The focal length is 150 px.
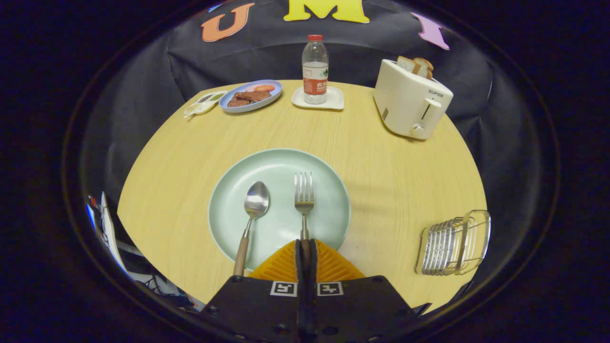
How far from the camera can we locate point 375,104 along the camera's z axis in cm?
38.7

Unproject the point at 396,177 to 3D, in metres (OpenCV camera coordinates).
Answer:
(0.157, 0.006, 0.244)

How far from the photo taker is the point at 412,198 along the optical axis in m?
0.219

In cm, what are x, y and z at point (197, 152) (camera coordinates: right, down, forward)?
(-26.1, -5.9, 28.5)

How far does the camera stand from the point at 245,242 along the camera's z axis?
0.161 meters

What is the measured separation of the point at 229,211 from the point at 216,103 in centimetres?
45.7

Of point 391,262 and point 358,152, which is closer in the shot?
point 391,262

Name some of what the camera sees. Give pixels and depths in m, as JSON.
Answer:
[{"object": "plate", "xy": [281, 162], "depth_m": 0.249}]

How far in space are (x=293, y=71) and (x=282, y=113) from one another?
376 millimetres

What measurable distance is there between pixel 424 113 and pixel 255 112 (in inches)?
16.02

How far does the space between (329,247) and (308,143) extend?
22.2 cm

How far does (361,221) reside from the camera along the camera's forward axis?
204mm

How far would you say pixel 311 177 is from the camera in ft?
0.762

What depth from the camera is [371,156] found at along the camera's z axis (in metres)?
0.272

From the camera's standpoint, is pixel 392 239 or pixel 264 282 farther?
pixel 392 239

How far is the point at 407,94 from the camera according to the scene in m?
0.202

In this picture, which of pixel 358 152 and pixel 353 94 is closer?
pixel 358 152

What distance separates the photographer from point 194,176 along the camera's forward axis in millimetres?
249
